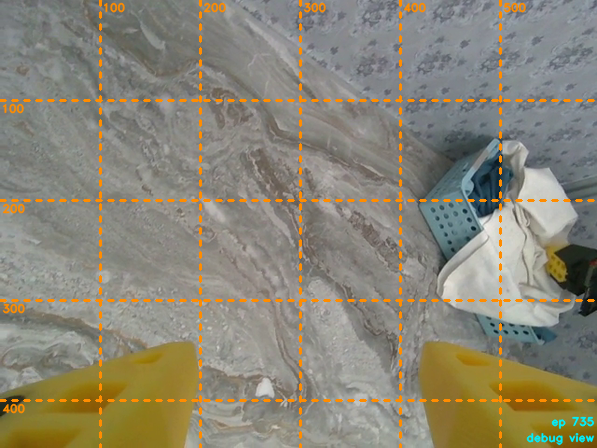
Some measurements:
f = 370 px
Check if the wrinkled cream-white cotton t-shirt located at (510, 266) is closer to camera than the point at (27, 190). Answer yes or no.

no

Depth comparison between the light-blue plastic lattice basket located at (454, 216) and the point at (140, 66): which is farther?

the light-blue plastic lattice basket located at (454, 216)

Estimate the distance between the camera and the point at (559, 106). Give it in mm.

about 567 mm

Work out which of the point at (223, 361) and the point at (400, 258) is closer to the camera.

the point at (223, 361)

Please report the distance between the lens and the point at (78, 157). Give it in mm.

about 292 mm

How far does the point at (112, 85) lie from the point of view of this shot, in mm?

about 322 mm

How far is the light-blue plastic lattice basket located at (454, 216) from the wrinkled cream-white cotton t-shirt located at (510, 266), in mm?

about 120 mm

